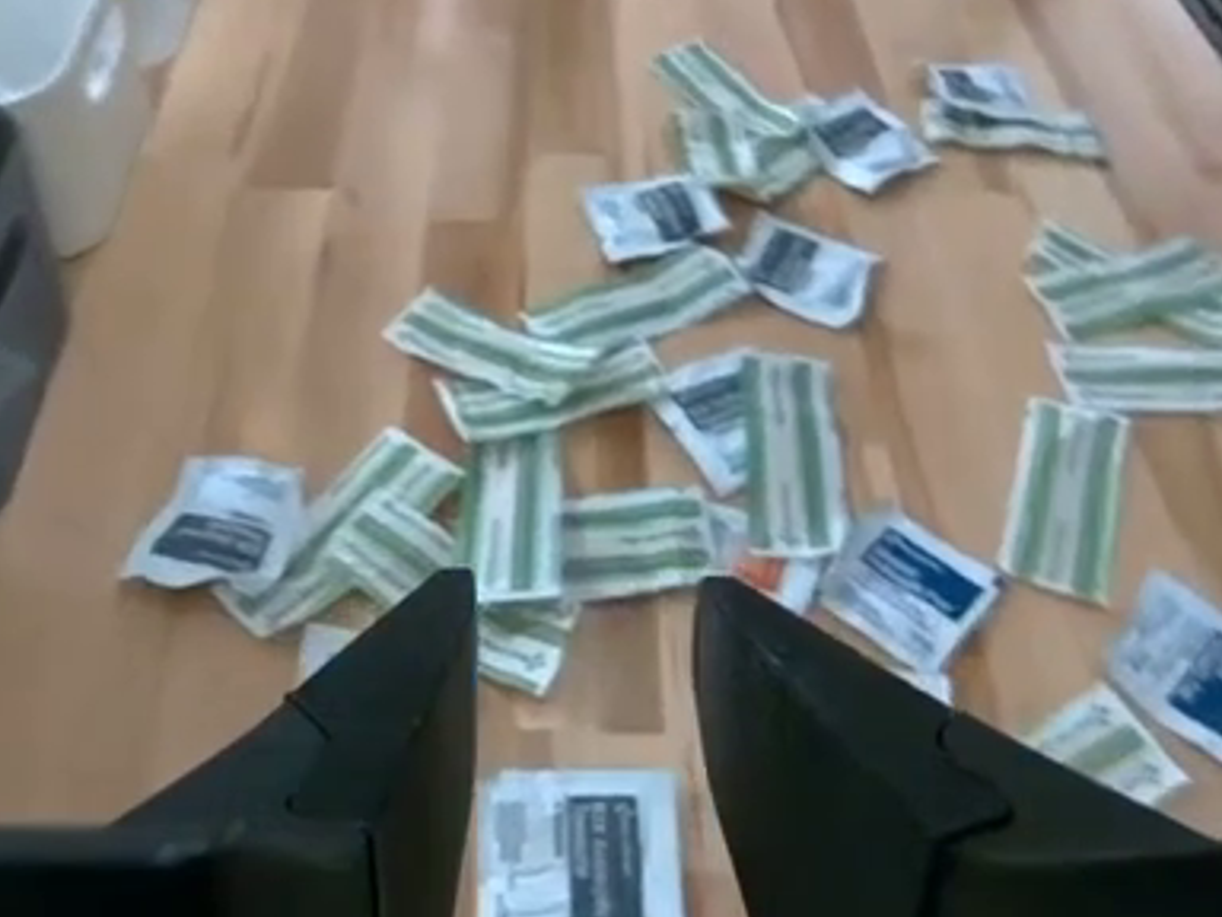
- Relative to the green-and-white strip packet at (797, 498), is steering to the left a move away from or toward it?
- Away from.
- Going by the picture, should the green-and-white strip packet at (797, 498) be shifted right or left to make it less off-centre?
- Left.
